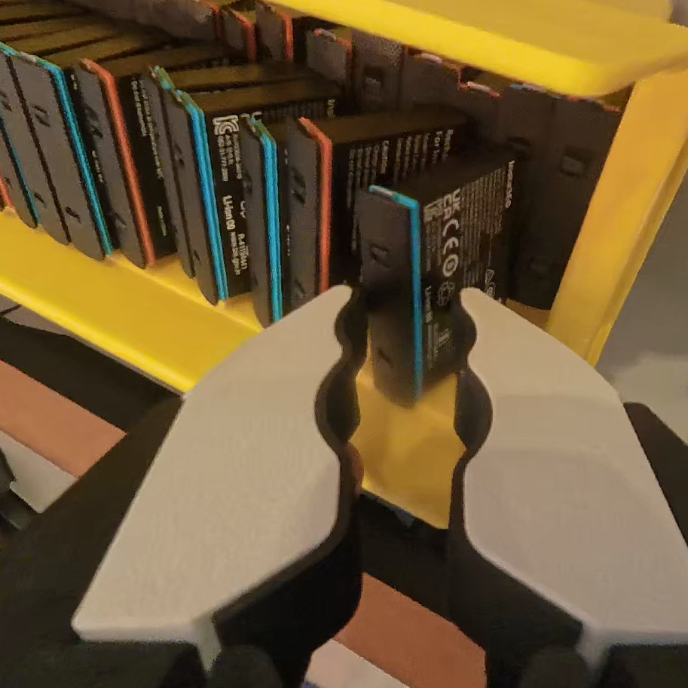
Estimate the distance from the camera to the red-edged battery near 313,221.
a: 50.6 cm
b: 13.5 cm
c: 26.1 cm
b
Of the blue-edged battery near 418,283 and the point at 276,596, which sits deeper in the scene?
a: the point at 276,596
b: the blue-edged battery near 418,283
b
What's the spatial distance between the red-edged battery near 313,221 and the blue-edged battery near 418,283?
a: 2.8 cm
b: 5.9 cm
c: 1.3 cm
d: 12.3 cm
a
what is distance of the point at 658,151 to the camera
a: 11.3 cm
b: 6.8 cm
a
